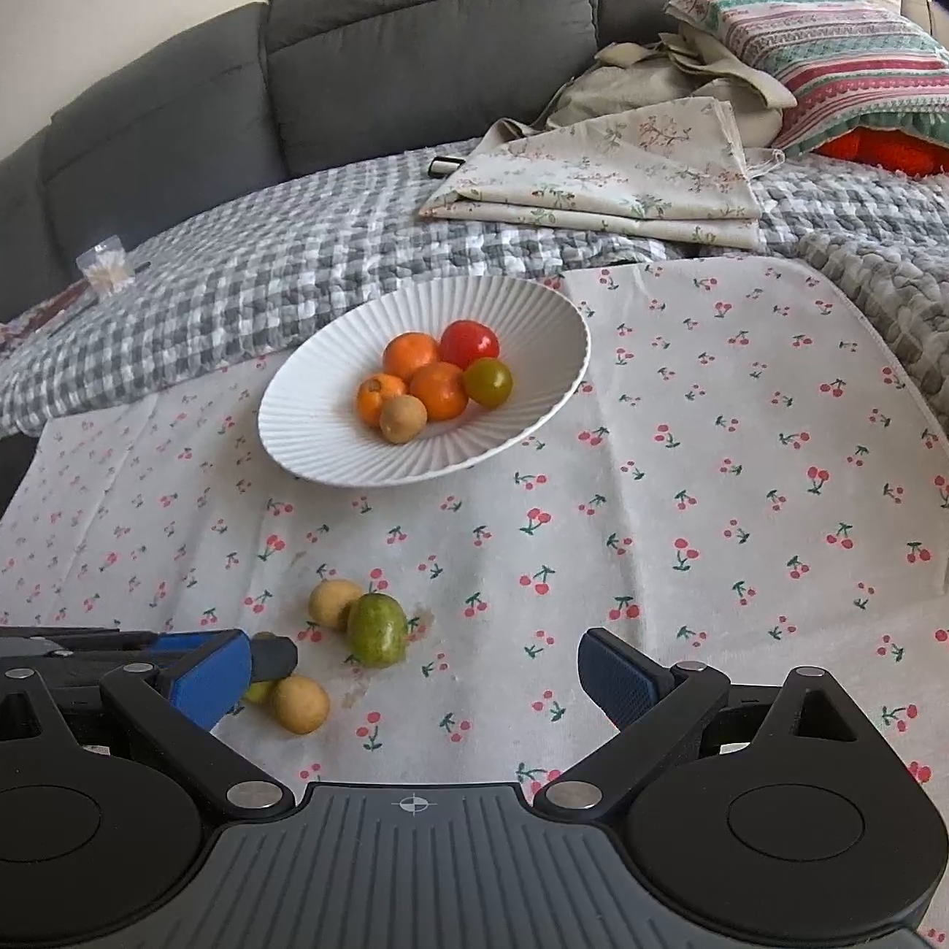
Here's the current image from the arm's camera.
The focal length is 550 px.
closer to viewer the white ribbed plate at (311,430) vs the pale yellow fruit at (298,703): pale yellow fruit
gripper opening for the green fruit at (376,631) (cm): 2.7
